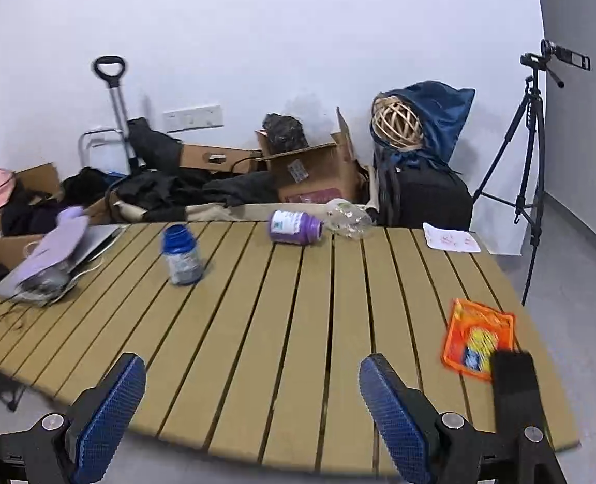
Input: Camera distance of the purple jar at pixel (x=295, y=227)? A rough figure will do.
Output: ~61cm.
Input: What distance is the orange packet at pixel (x=476, y=337) from the camera at? A rough figure will do.
Output: ~40cm.
Input: How far back from the lens is the point at (x=144, y=350)? A rough figure will do.
Output: ~39cm.
Input: Which is at less depth: the point at (x=352, y=423) or the point at (x=95, y=259)?
Output: The point at (x=352, y=423).
